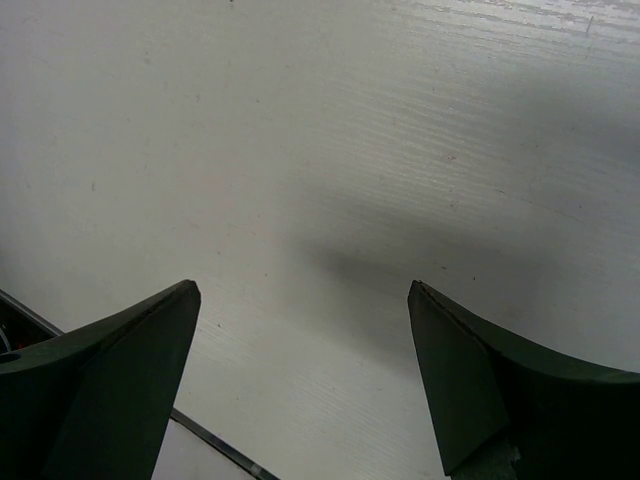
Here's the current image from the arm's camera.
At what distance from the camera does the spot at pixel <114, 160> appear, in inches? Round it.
approximately 11 inches
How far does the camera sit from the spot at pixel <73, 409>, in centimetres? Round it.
approximately 7 centimetres
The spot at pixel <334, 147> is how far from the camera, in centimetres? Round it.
approximately 19 centimetres
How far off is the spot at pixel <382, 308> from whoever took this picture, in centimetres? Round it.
approximately 21 centimetres
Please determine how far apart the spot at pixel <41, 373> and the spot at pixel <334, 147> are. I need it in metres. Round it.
approximately 0.15 metres
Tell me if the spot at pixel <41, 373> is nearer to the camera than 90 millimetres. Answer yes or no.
yes
